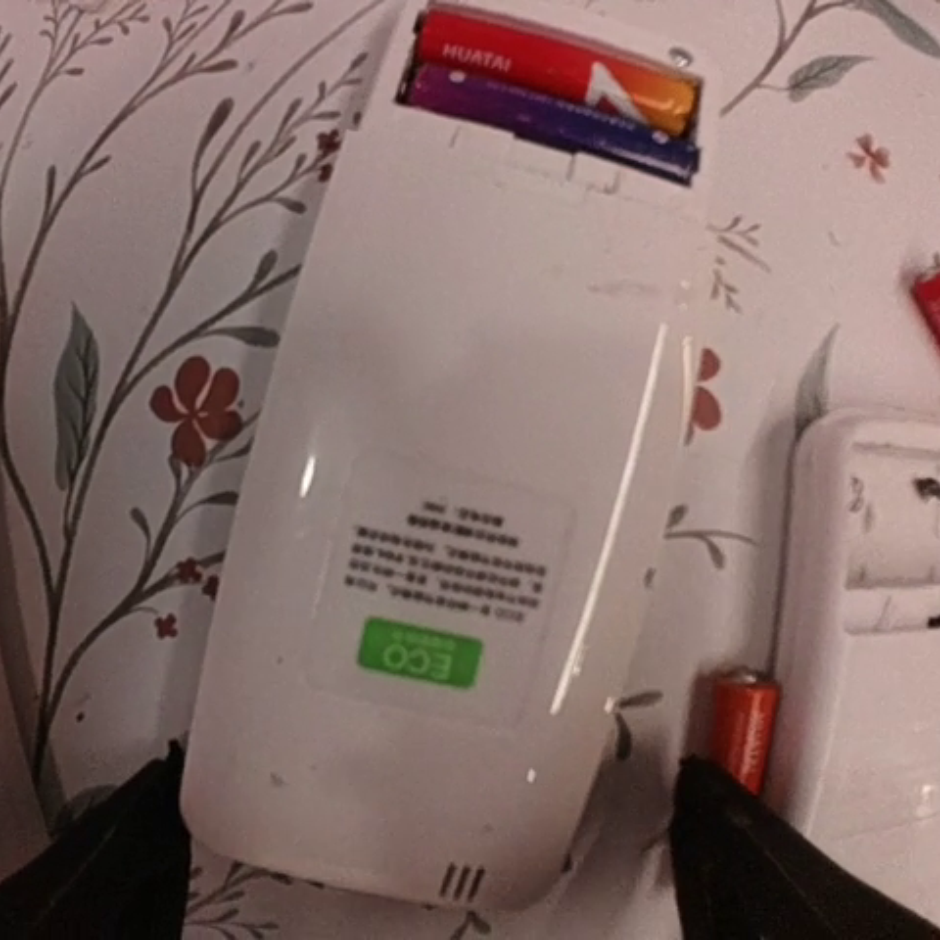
Query: In the picture, if the red battery at (745, 694) slid a little to the left, would the sideways gap between the red battery at (745, 694) and the purple battery at (541, 118) widen?
Result: no
Query: If the gripper slid straight sideways into the red battery at (745, 694), which side of the red battery at (745, 694), as the camera sees it, would take the hit, left or right?
Result: left
